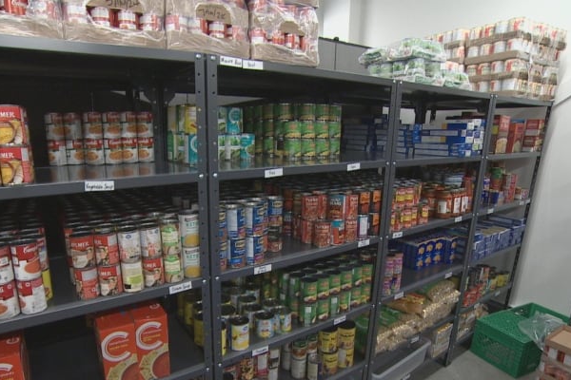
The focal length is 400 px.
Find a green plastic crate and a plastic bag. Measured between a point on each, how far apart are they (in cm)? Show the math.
Green plastic crate: at (509, 340), depth ~ 226.3 cm
Plastic bag: at (540, 327), depth ~ 232.5 cm
Gap in the image plane ~ 22.6 cm
Depth gap = 232.5 - 226.3 = 6.2 cm
Distance = sqrt(gap in the image plane**2 + depth gap**2) = sqrt(22.6**2 + 6.2**2) = 23.4 cm
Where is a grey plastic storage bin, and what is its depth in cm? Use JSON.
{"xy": [400, 369], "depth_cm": 199.5}
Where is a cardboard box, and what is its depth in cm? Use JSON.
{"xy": [118, 351], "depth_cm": 125.1}
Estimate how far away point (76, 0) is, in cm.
107.5
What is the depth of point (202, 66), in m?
1.198
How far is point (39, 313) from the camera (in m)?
1.133
